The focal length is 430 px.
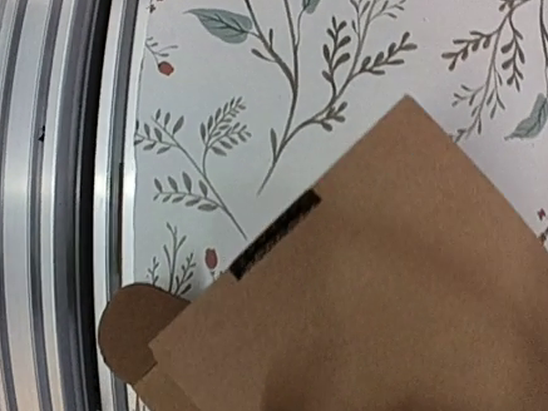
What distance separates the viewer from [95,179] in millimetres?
207

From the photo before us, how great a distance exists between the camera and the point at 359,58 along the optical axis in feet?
0.55

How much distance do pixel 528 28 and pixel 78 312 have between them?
256 millimetres

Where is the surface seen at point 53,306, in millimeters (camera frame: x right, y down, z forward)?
(-113, 50, 194)

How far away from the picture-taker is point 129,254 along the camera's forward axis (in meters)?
0.19

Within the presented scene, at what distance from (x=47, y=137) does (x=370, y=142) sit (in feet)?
0.55

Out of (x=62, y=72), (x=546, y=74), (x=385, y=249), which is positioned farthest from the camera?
(x=62, y=72)

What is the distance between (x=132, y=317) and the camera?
0.15 m

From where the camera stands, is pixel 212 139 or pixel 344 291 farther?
pixel 212 139

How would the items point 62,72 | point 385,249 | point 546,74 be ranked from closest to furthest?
point 385,249 < point 546,74 < point 62,72

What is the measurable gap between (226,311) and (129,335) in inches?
2.67

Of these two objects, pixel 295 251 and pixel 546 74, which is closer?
pixel 295 251

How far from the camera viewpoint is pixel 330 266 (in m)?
0.10

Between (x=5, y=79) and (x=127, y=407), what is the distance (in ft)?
0.64

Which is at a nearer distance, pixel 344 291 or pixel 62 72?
pixel 344 291

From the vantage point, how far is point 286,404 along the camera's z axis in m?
0.11

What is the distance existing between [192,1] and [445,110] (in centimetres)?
12.2

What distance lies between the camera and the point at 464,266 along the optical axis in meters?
0.10

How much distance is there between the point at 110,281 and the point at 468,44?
0.656 ft

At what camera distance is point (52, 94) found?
0.643ft

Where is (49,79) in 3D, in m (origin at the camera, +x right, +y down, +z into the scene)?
(-0.118, -0.068, 0.199)

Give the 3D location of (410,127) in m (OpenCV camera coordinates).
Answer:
(0.034, -0.020, 0.102)

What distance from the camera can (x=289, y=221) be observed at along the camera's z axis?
108 millimetres
